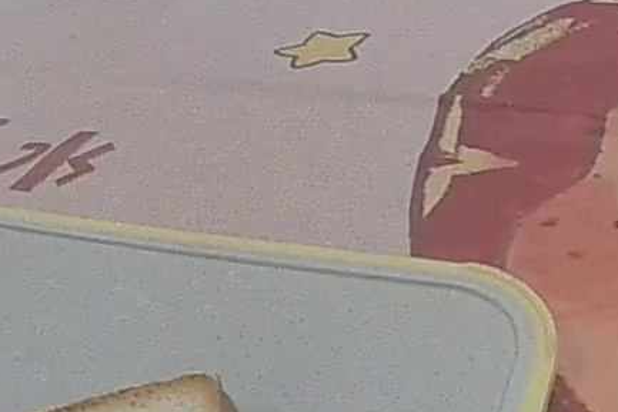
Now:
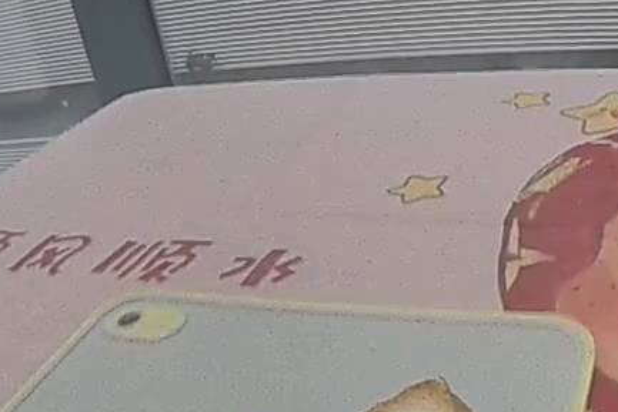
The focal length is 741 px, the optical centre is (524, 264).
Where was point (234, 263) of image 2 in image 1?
[19, 151]
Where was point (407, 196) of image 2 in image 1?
[301, 59]
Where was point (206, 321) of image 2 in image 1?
out of view
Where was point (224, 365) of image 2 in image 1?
out of view
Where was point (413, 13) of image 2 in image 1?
out of view
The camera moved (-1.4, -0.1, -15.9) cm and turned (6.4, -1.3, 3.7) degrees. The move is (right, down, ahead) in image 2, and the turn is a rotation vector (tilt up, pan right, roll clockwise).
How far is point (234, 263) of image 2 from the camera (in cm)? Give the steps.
Same point in image 1: (19, 151)
Lens distortion: too large to triangulate
Depth by eye ≈ 39.5 cm
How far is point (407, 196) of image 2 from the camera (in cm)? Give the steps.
Same point in image 1: (301, 59)
Lens distortion: too large to triangulate
Depth by eye ≈ 44.3 cm
